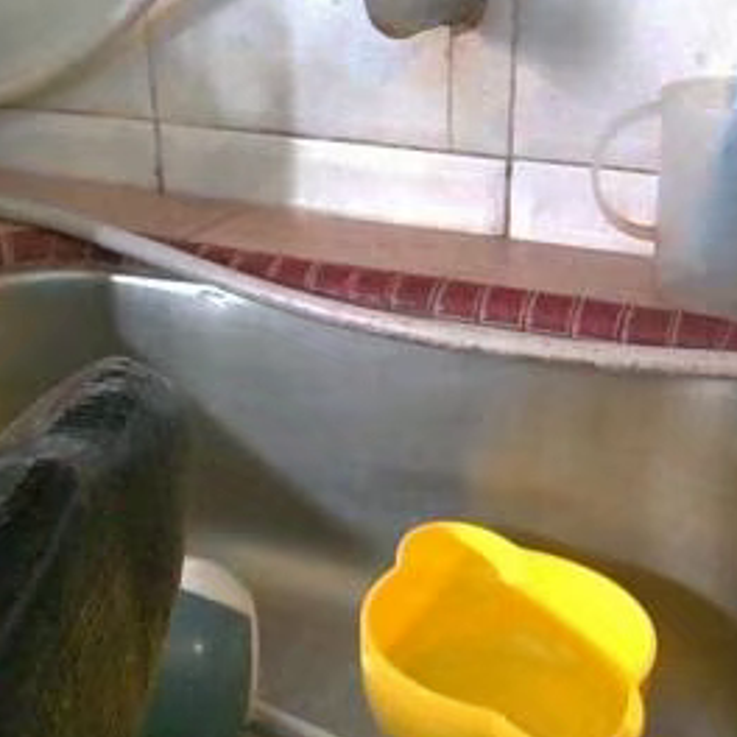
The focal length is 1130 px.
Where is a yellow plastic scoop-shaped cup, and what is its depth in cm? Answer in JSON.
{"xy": [503, 654], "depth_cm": 46.2}
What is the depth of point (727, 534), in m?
0.426
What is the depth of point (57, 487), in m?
0.074
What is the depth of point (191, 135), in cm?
58.3
